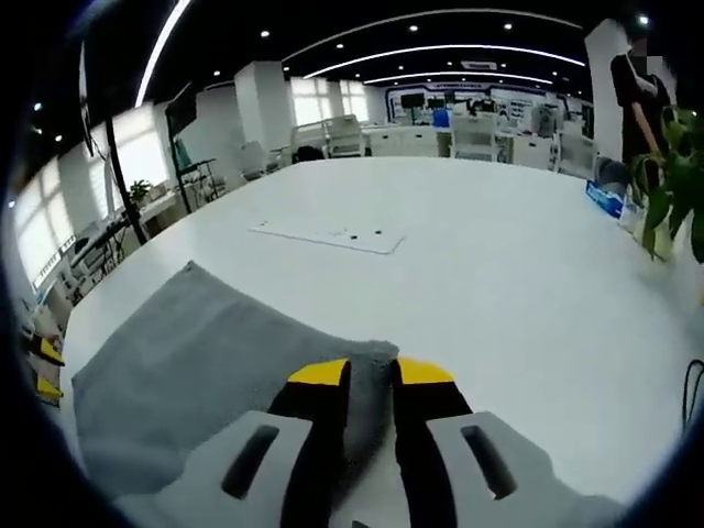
- closer to camera (point 222,307 vs point 407,323): Point 407,323.
- more remote of point 407,286 and point 441,244: Point 441,244.
- point 538,120 depth from viewpoint: 190.3 cm.
- point 461,150 distance to camera: 209.0 cm.
- point 356,374 observed depth: 14.3 cm.
